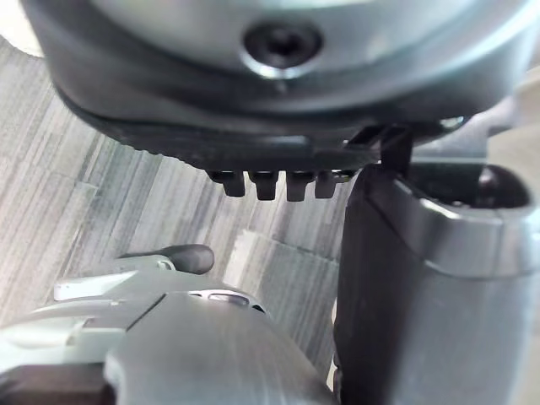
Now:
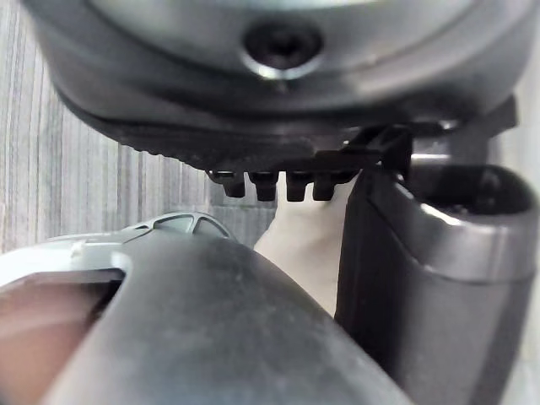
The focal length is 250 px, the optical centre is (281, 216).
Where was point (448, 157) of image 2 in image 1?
moved
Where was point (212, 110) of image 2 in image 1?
on the gripper
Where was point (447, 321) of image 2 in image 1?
moved
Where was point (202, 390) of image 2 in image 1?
out of view
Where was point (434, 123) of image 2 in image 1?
on the gripper
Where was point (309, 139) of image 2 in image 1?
on the gripper
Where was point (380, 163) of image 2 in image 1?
on the gripper
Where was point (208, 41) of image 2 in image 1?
moved
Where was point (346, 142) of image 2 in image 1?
on the gripper
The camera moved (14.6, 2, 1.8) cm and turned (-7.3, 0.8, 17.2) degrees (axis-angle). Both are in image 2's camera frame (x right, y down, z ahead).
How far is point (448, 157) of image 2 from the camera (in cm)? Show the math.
Same point in image 1: it moved, so can't triangulate
Depth by eye ≈ 4.8 cm
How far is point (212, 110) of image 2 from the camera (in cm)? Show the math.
Same point in image 1: it moves with the camera, so can't triangulate
Depth by eye ≈ 5.0 cm
